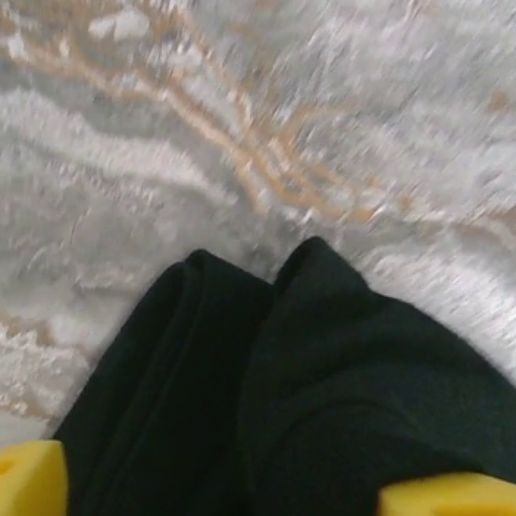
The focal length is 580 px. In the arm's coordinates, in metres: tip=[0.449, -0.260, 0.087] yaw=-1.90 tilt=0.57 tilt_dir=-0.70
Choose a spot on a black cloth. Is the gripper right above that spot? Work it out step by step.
Black cloth: pixel (187, 509)
Where the gripper would land: (151, 412)
Gap right in the picture ≈ 0.010 m
Gap up in the picture ≈ -0.025 m
Picture right, in the arm's axes = (cos(yaw), sin(yaw)) = (cos(-1.90), sin(-1.90)) = (-0.323, -0.946)
Picture up, in the arm's axes = (-sin(yaw), cos(yaw)) = (0.946, -0.323)
Move = gap right × picture right + gap up × picture up = 0.010 × (-0.323, -0.946) + (-0.025) × (0.946, -0.323) = (-0.027, -0.001) m
Goal = tip + move = (0.449, -0.260) + (-0.027, -0.001) = (0.422, -0.261) m
Length of the move = √((-0.027)² + (-0.001)²) = 0.027 m
Lined up (within 0.02 m)? 0.027 ≥ 0.02, so no
